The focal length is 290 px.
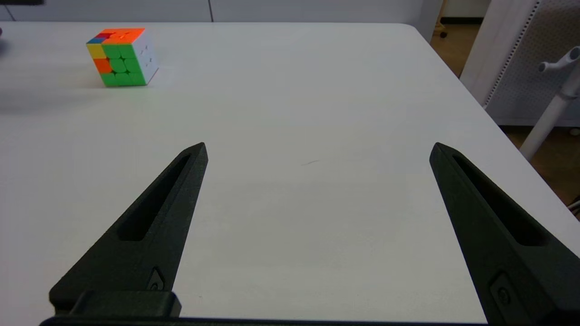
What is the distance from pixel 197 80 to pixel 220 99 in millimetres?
62

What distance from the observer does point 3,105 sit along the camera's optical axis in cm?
37.9

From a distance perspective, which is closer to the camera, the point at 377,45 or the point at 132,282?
the point at 132,282

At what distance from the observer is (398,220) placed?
0.274 meters

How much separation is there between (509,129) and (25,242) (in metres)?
1.805

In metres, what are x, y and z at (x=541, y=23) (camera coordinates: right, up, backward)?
(0.866, 0.487, -1.005)

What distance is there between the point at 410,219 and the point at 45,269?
323 millimetres

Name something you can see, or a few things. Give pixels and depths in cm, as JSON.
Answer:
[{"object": "cube", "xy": [121, 57], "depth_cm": 37.3}]

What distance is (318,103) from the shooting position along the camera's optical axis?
1.253 feet

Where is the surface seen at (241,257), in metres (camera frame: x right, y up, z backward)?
(-0.043, -0.080, -0.253)

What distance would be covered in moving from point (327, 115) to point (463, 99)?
19.1cm

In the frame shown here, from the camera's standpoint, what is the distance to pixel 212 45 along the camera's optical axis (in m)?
0.498

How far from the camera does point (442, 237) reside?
264 mm

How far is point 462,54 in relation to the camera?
2.130 m

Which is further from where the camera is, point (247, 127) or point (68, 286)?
point (247, 127)

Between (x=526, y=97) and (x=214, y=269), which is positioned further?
(x=526, y=97)

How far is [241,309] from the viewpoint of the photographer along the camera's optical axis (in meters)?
0.228

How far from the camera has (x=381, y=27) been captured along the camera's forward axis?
0.542m
